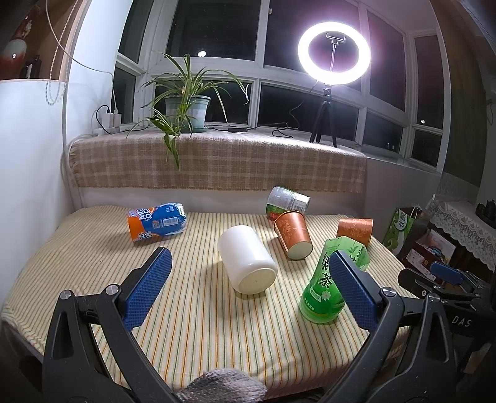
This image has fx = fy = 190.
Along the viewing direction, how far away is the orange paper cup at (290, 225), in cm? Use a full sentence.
Measured from the camera, the orange paper cup at (290, 225) is 37 cm away.
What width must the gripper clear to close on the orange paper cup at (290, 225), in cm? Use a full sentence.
For the orange paper cup at (290, 225), the width is 6 cm.
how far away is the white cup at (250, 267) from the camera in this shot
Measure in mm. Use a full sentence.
Along the camera's viewing axis, the white cup at (250, 267) is 242 mm out.
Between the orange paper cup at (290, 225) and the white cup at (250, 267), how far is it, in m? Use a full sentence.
In the real scene, the white cup at (250, 267) and the orange paper cup at (290, 225) are separated by 0.15 m, point to point.
